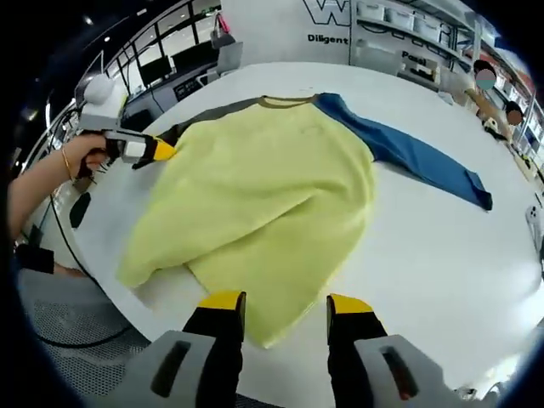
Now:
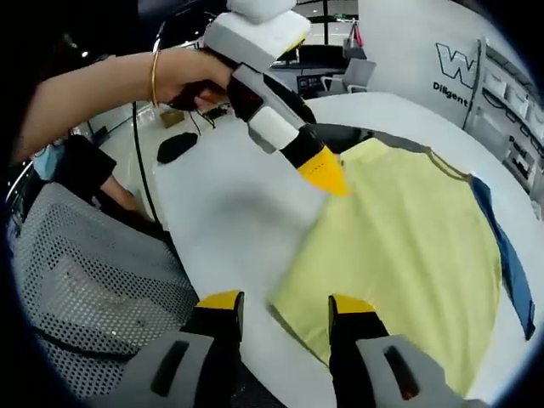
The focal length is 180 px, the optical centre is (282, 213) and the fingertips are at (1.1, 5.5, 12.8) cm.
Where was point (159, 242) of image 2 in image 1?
[83, 278]
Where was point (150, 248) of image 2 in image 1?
[79, 284]
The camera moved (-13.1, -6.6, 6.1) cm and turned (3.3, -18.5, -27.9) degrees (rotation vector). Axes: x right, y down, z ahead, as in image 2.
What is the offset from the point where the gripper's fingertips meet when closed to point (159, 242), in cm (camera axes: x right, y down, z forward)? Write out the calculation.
Match in image 1: (83, 278)
Lens distortion: too large to triangulate
Depth: about 16.6 cm
Right of the camera: about -13.8 cm
Down from the camera: about 3.3 cm
Offset = (right, down, depth) - fingertips = (-13.8, 3.3, 16.6) - (1.1, 5.5, 12.8) = (-14.9, -2.2, 3.8) cm
Would the fingertips close on that exact spot? no
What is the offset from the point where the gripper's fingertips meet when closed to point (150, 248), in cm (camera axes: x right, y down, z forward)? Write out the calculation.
Match in image 1: (79, 284)
Lens distortion: too large to triangulate
Depth: about 15.1 cm
Right of the camera: about -14.0 cm
Down from the camera: about 3.8 cm
Offset = (right, down, depth) - fingertips = (-14.0, 3.8, 15.1) - (1.1, 5.5, 12.8) = (-15.1, -1.7, 2.3) cm
Would the fingertips close on that exact spot? no
